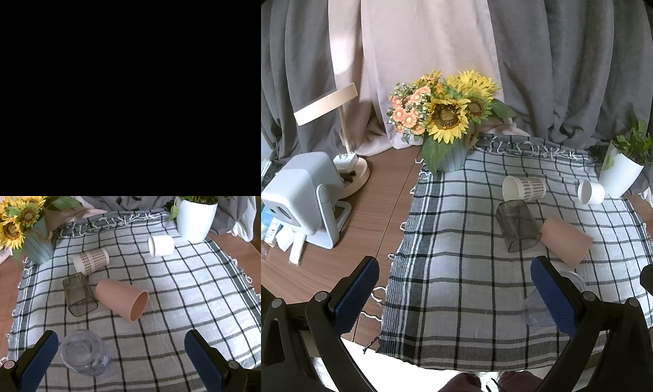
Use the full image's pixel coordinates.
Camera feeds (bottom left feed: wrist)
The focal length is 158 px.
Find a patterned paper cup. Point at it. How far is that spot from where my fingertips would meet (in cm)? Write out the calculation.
Where the fingertips would meet: pixel (122, 329), depth ≈ 12.9 cm
Patterned paper cup: pixel (92, 261), depth ≈ 41.4 cm
Forward = object depth − fingertip depth = 41.4 − 12.9 = 28.5 cm
Right of the fingertips ≈ -7.8 cm
Down from the fingertips ≈ -10.1 cm
Total distance = √(forward² + right² + down²) = √(28.5² + (-7.8)² + (-10.1)²) = 31.2 cm
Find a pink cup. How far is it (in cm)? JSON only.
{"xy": [122, 301], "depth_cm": 31.1}
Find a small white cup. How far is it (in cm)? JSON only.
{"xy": [161, 246], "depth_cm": 41.4}
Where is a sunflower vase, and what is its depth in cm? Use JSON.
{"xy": [39, 243], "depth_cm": 45.4}
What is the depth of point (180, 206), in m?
0.41
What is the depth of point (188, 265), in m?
0.43
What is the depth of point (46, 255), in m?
0.51
